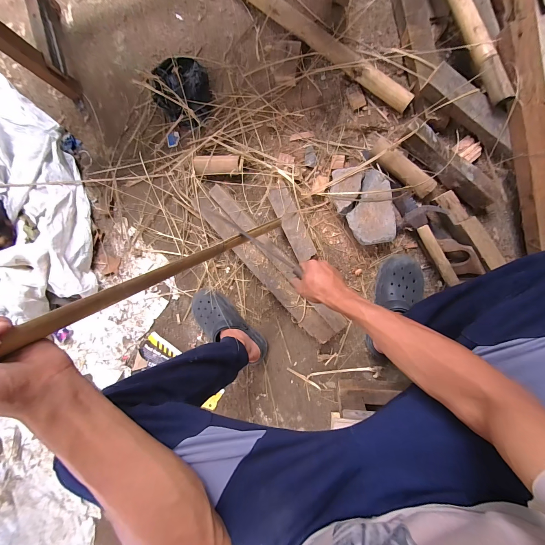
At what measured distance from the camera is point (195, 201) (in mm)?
783

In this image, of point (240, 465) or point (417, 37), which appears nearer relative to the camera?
point (240, 465)

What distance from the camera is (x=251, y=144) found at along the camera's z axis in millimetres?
770

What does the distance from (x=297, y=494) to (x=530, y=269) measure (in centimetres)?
43.4

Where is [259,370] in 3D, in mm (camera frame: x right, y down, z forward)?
(-41, 307, 813)

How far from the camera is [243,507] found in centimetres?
35.3

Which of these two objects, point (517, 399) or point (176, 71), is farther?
point (176, 71)

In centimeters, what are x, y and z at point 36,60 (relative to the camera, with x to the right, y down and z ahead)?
(-65.6, -59.0, 72.1)

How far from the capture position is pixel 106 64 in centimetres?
82.6

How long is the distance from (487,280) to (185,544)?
515 millimetres

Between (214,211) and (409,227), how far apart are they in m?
0.540

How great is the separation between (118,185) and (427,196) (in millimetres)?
927

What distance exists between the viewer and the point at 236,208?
73.7 centimetres

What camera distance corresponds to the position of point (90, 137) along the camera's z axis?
845 millimetres

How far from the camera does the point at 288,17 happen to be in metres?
0.720

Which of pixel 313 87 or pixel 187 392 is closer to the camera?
pixel 187 392

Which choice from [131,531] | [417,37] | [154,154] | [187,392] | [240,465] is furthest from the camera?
[154,154]

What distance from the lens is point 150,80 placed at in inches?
29.95

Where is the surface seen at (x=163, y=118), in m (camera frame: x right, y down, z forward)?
(-0.335, -0.474, 0.801)

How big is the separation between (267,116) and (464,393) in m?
0.786

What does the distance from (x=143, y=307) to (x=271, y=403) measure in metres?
0.516

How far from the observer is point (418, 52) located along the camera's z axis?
648mm

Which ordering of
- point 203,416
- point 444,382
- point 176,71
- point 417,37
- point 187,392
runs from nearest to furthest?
point 444,382
point 203,416
point 187,392
point 417,37
point 176,71
